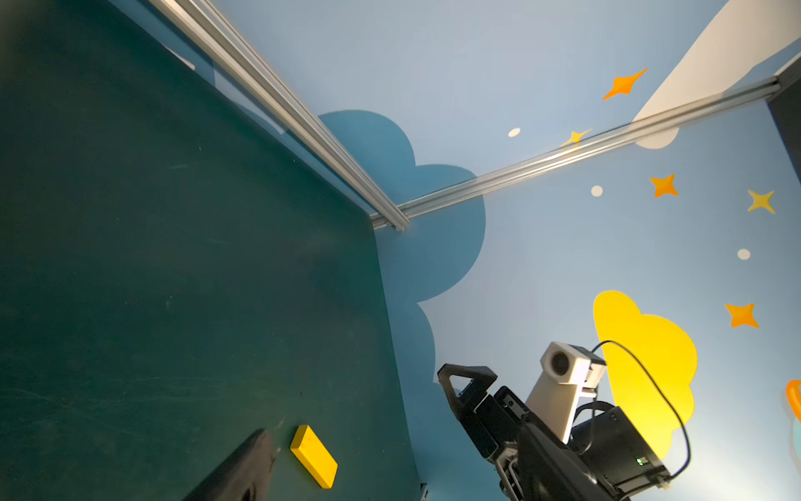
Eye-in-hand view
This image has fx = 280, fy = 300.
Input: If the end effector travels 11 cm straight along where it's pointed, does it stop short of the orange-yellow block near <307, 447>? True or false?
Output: True.
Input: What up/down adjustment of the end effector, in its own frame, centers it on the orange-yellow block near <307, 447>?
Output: Down by 25.9 cm.
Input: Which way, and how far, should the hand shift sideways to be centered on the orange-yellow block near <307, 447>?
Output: Left by 11.0 cm.
